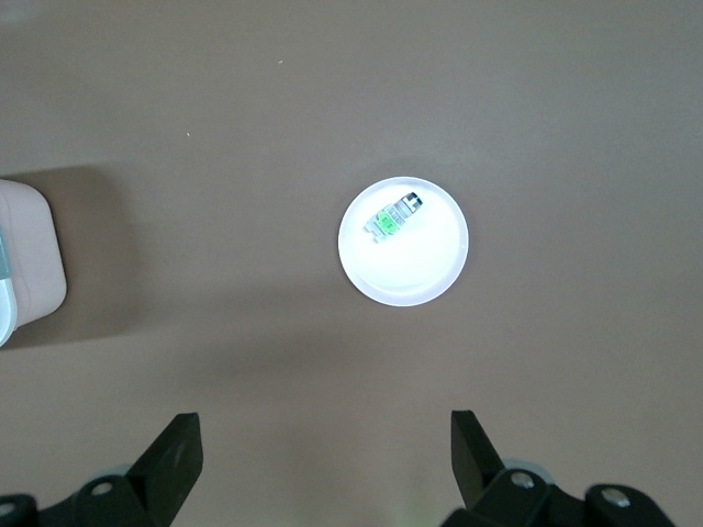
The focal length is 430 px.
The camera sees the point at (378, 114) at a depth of twenty-four inches.
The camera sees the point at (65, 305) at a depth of twenty-five inches.
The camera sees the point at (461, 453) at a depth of five inches.
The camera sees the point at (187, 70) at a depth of twenty-three inches.
